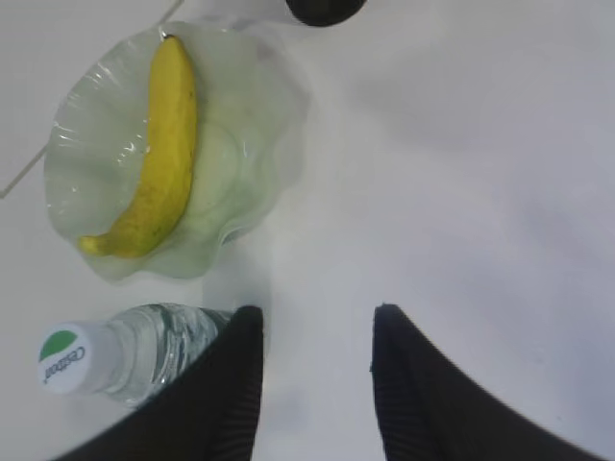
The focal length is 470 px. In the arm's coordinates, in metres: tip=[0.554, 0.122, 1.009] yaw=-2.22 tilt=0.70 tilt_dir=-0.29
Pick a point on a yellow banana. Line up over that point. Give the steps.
Yellow banana: pixel (157, 206)
Spot straight below the gripper: (403, 346)
Offset right in the picture ~ -0.181 m
Offset up in the picture ~ 0.103 m
Picture right, in the arm's axes = (cos(yaw), sin(yaw)) = (cos(-2.22), sin(-2.22)) = (-0.605, -0.797)
Picture up, in the arm's axes = (-sin(yaw), cos(yaw)) = (0.797, -0.605)
Move = offset right * picture right + offset up * picture up = -0.181 * (-0.605, -0.797) + 0.103 * (0.797, -0.605) = (0.192, 0.082) m
Goal = tip + move = (0.554, 0.122) + (0.192, 0.082) = (0.746, 0.204) m
Distance to move = sqrt(0.192**2 + 0.082**2) = 0.209 m
Lined up before the move (within 0.02 m)? 0.209 >= 0.02, so no
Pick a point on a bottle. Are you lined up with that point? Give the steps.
Bottle: pixel (125, 357)
Spot straight below the gripper: (403, 346)
Offset right in the picture ~ -0.117 m
Offset up in the picture ~ -0.007 m
Picture right, in the arm's axes = (cos(yaw), sin(yaw)) = (cos(-2.22), sin(-2.22)) = (-0.605, -0.797)
Picture up, in the arm's axes = (-sin(yaw), cos(yaw)) = (0.797, -0.605)
Move = offset right * picture right + offset up * picture up = -0.117 * (-0.605, -0.797) + (-0.007) * (0.797, -0.605) = (0.065, 0.097) m
Goal = tip + move = (0.554, 0.122) + (0.065, 0.097) = (0.619, 0.219) m
Distance to move = sqrt(0.065**2 + 0.097**2) = 0.117 m
Lined up (within 0.02 m)? 0.117 >= 0.02, so no
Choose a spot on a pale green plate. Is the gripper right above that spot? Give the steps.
Pale green plate: pixel (248, 108)
Spot straight below the gripper: (403, 346)
Offset right in the picture ~ -0.121 m
Offset up in the picture ~ 0.197 m
Picture right, in the arm's axes = (cos(yaw), sin(yaw)) = (cos(-2.22), sin(-2.22)) = (-0.605, -0.797)
Picture up, in the arm's axes = (-sin(yaw), cos(yaw)) = (0.797, -0.605)
Move = offset right * picture right + offset up * picture up = -0.121 * (-0.605, -0.797) + 0.197 * (0.797, -0.605) = (0.230, -0.023) m
Goal = tip + move = (0.554, 0.122) + (0.230, -0.023) = (0.784, 0.099) m
Distance to move = sqrt(0.230**2 + (-0.023)**2) = 0.231 m
Lined up (within 0.02 m)? 0.231 >= 0.02, so no
